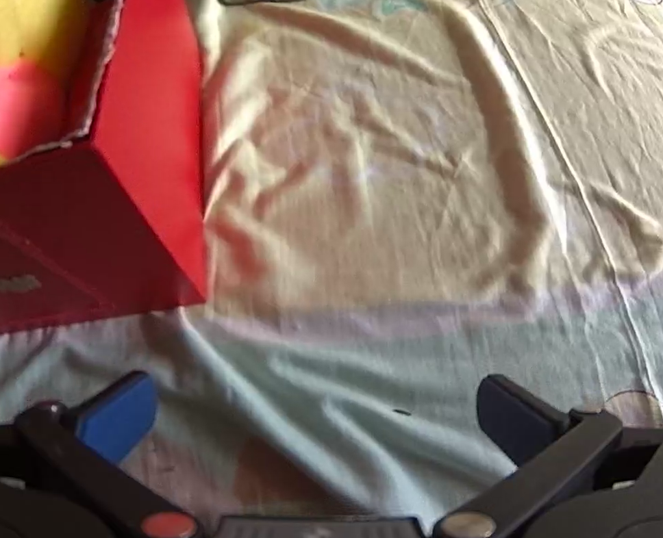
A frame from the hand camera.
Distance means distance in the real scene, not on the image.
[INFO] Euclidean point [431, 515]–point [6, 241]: 21.0 cm
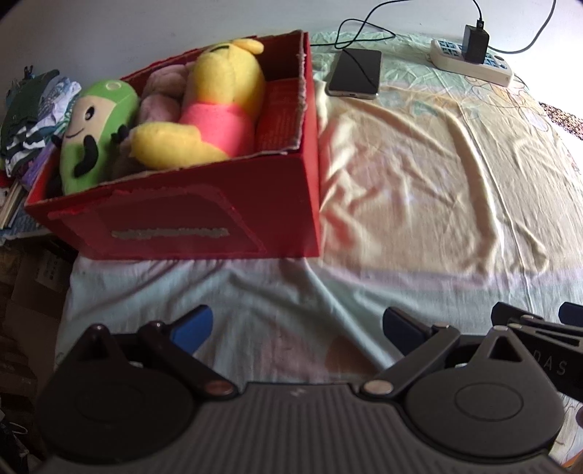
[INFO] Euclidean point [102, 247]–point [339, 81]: 38.5 cm
